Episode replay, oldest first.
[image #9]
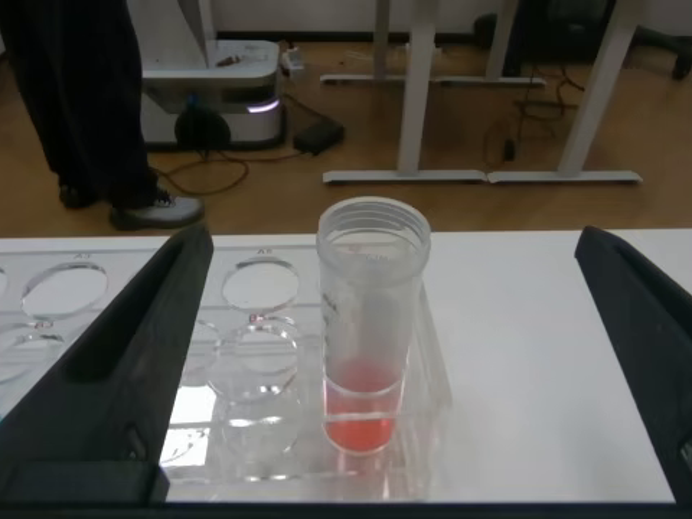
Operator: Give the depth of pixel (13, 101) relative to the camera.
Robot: ~7.0 feet
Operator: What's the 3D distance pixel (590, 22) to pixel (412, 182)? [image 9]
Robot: ~6.1 feet
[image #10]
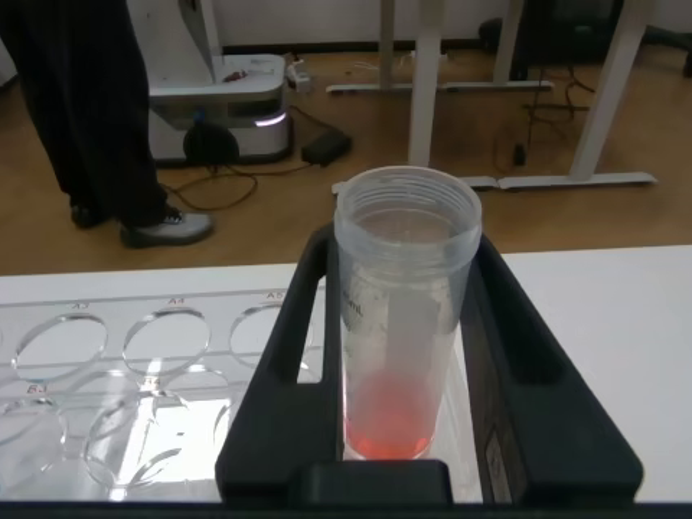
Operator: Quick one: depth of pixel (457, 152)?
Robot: ~6.2 feet
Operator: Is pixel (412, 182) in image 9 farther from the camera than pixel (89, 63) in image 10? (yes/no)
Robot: yes
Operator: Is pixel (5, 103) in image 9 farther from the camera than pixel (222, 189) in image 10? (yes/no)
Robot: yes
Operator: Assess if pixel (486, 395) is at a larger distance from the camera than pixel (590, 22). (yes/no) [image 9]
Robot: no
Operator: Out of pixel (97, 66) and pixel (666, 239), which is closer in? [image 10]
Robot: pixel (97, 66)
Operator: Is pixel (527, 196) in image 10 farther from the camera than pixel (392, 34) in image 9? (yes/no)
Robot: no
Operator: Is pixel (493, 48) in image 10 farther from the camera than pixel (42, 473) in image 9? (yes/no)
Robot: yes
